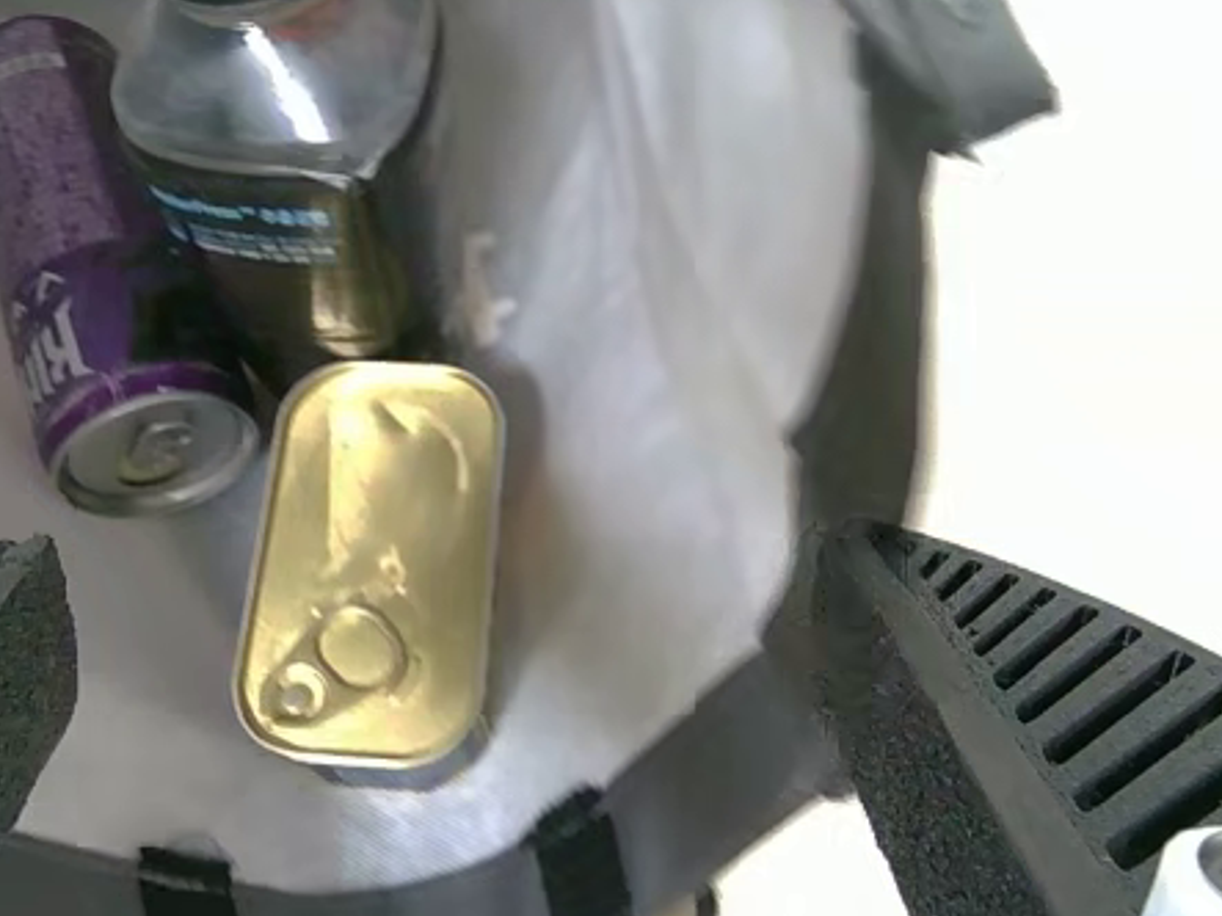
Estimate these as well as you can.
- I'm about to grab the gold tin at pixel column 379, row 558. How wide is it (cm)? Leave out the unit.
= 5.5
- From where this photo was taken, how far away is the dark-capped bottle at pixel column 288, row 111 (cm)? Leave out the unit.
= 19.8
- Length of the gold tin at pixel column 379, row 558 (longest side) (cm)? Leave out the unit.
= 9.6
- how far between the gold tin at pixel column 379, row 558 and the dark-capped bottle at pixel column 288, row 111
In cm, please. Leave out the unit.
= 9.9
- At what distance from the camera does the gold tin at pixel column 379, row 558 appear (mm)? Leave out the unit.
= 248
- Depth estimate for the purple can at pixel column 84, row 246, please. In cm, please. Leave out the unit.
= 27.7
